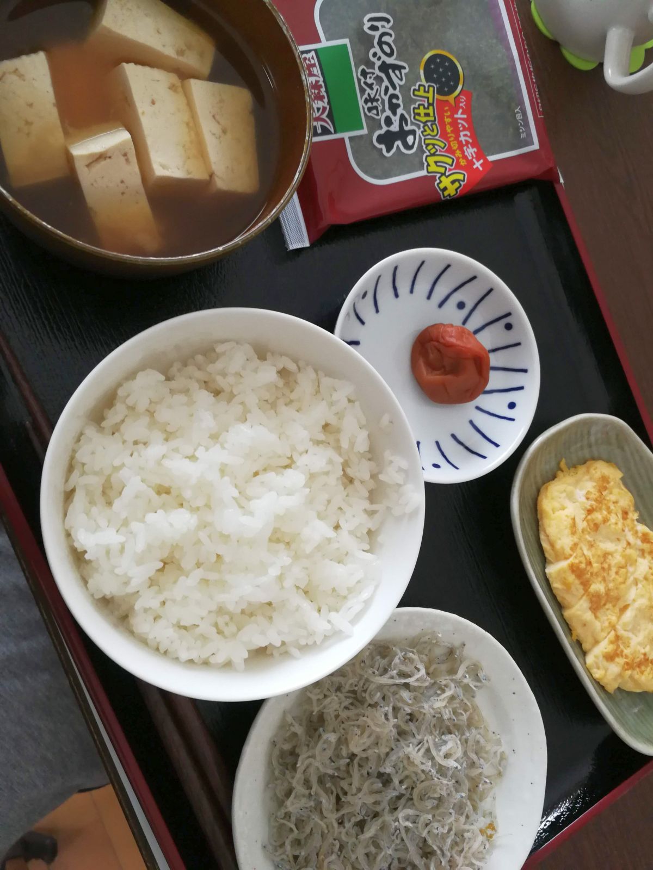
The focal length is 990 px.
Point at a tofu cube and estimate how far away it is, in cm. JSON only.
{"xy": [116, 192], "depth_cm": 31.6}
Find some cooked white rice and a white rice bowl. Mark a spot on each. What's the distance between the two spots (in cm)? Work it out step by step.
Cooked white rice: pixel (230, 507), depth ≈ 30.2 cm
White rice bowl: pixel (250, 510), depth ≈ 30.6 cm
Difference in the image plane ≈ 0.6 cm
Depth difference = 30.6 - 30.2 = 0.4 cm
Distance = sqrt(difference in the image plane^2 + depth difference^2) = sqrt(0.6^2 + 0.4^2) = 0.7 cm
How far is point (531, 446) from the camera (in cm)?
39.7
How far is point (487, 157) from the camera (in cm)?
39.5
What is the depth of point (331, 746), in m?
0.354
